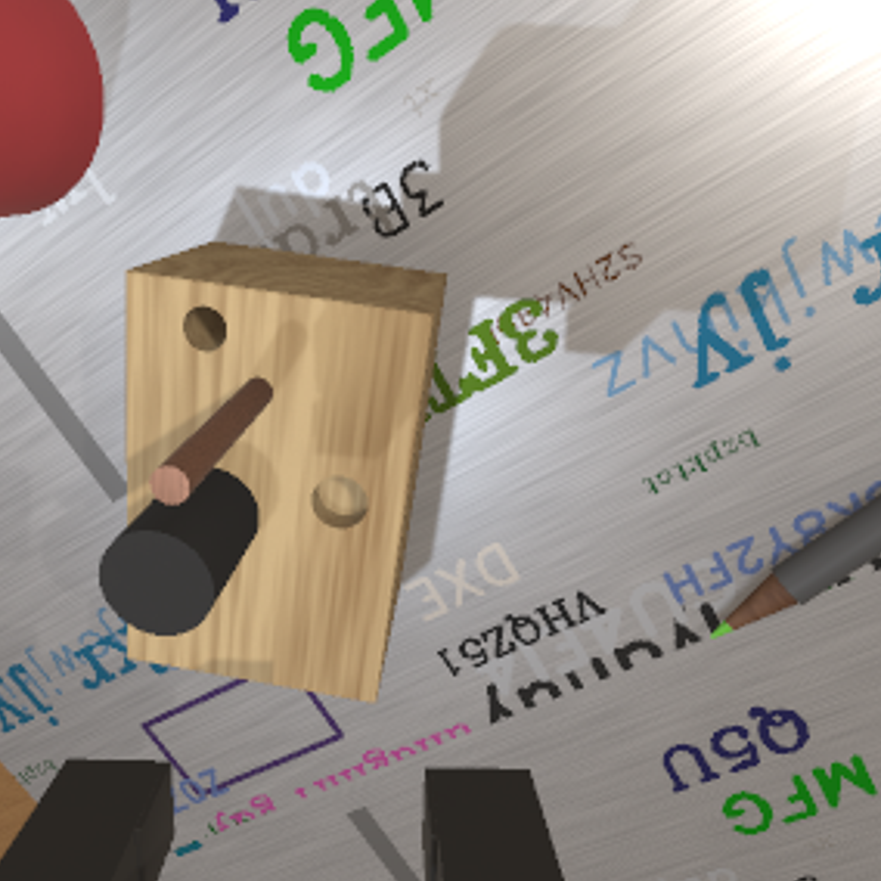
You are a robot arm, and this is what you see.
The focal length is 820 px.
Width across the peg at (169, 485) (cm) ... 0.7
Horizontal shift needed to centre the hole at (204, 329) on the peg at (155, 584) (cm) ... 4.7
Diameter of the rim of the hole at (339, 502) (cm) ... 1.4
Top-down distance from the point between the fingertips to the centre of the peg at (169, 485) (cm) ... 4.3
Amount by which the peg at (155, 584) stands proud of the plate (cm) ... 3.8
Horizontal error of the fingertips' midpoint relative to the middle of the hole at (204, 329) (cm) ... 6.2
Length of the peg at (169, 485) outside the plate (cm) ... 6.0
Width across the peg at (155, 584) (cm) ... 2.6
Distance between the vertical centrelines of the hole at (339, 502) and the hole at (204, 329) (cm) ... 5.3
